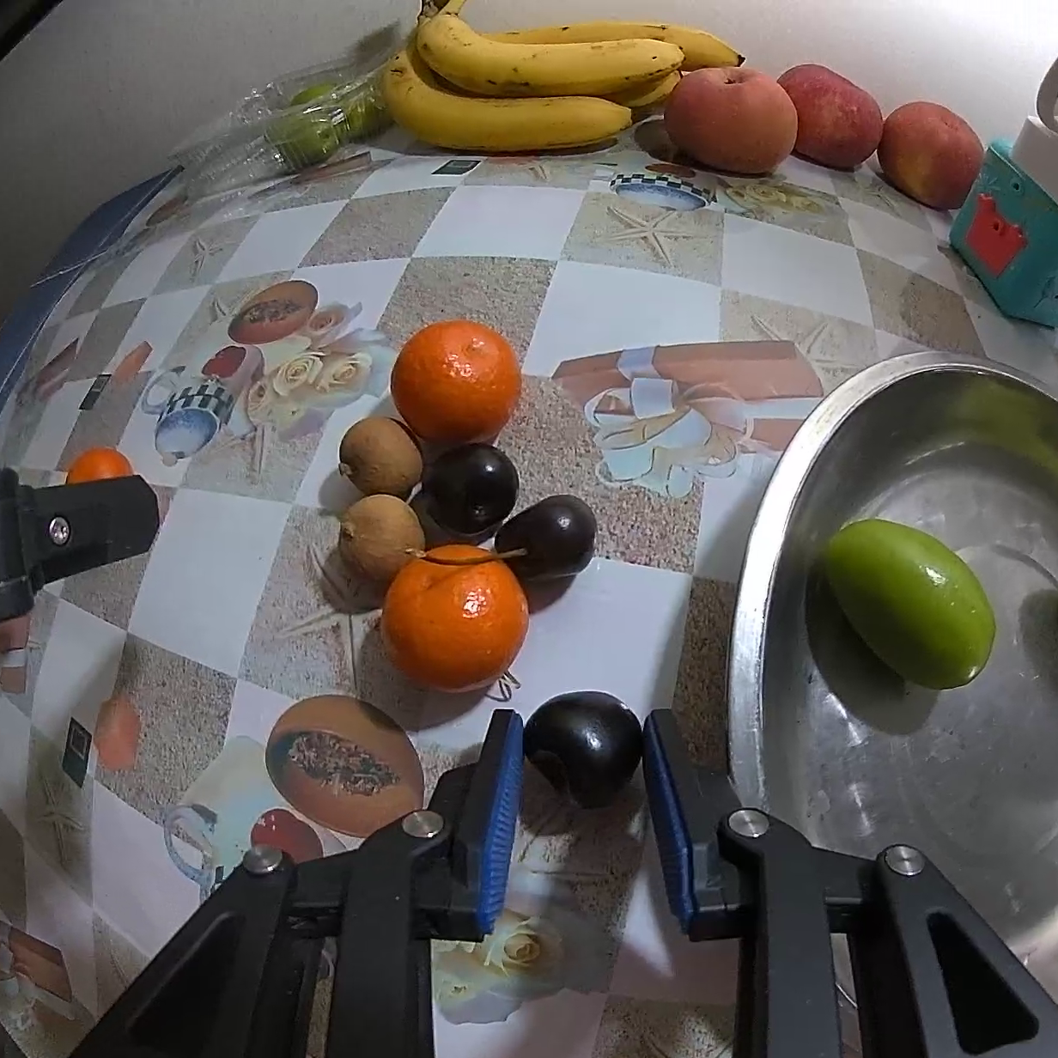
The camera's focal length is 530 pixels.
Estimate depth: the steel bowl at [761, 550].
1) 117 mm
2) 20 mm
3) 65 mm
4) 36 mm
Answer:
1)
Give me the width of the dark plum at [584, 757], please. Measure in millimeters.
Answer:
28 mm.
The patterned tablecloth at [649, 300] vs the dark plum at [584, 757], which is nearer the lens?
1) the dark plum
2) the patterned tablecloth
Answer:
1)
